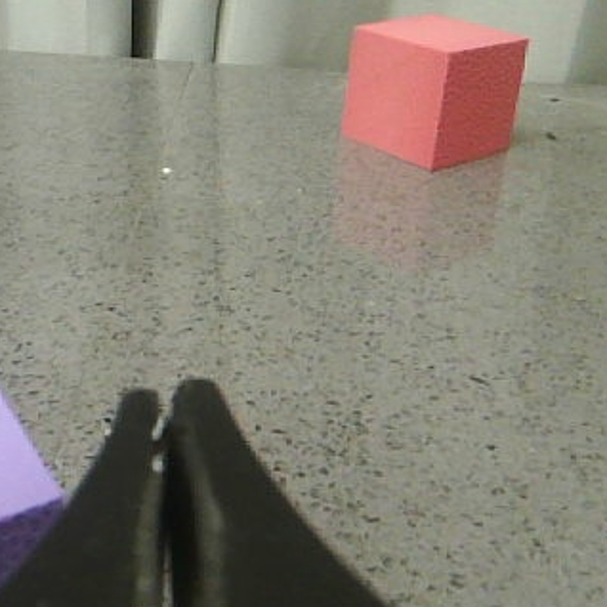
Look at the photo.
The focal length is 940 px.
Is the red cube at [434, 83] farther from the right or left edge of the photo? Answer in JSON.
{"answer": "left"}
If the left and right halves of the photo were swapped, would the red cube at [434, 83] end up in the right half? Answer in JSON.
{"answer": "no"}
